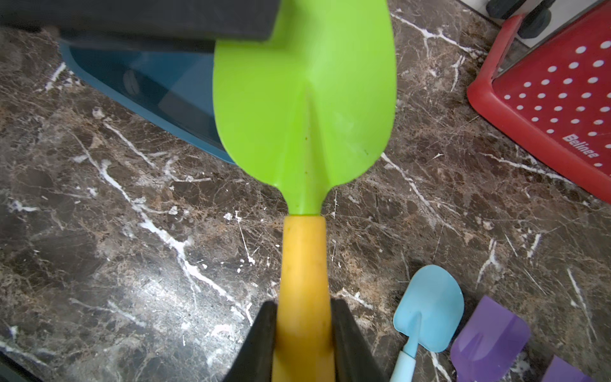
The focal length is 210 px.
- further back: the point at <484, 51> or the point at <166, 270>: The point at <484, 51>
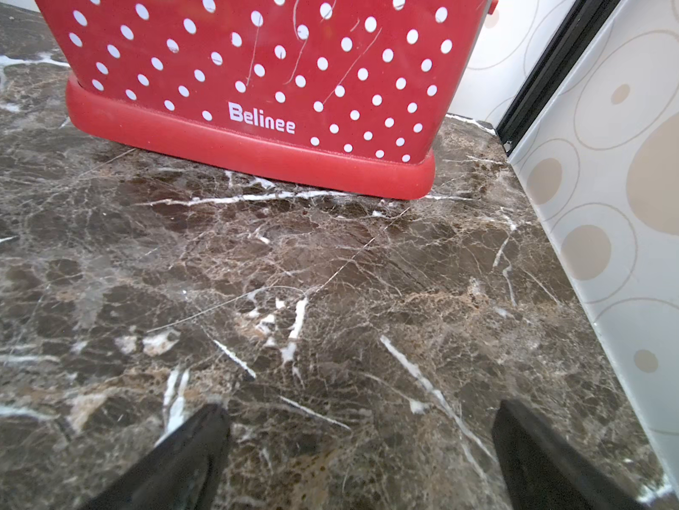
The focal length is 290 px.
- further back: the point at <184, 335> or the point at <599, 205>: The point at <599, 205>
